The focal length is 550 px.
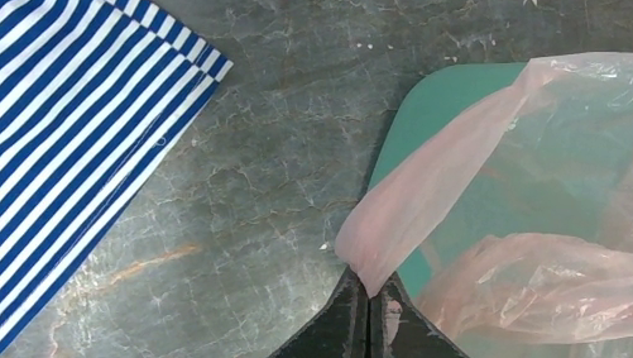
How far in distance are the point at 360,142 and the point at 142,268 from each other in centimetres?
15.4

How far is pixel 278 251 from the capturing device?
0.357 metres

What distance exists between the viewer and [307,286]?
14.48 inches

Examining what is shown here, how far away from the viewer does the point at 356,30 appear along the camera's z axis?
338 millimetres

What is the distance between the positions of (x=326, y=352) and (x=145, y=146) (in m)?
0.255

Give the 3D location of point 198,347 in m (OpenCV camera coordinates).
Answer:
(-0.075, 0.108, 0.357)

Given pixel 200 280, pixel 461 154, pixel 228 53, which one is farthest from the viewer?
pixel 200 280

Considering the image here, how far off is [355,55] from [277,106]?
5.8cm

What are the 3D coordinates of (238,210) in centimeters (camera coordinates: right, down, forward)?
(-4.7, 2.0, 34.4)

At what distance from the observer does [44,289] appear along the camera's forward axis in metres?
0.317

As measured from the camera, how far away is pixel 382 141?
359 millimetres

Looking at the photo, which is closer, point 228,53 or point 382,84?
point 228,53

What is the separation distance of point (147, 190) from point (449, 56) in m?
0.207

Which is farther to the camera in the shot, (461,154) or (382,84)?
(382,84)

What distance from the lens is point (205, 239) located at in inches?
13.48

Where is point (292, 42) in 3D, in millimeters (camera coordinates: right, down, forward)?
(-13, -81, 330)

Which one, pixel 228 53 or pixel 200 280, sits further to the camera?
pixel 200 280

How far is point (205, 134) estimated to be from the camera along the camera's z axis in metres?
0.328

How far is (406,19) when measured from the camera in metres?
0.345

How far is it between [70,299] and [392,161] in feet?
0.678

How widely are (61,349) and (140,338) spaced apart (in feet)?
0.143

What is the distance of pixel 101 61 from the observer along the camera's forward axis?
296 mm

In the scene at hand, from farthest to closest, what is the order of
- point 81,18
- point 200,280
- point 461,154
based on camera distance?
point 200,280 > point 81,18 > point 461,154
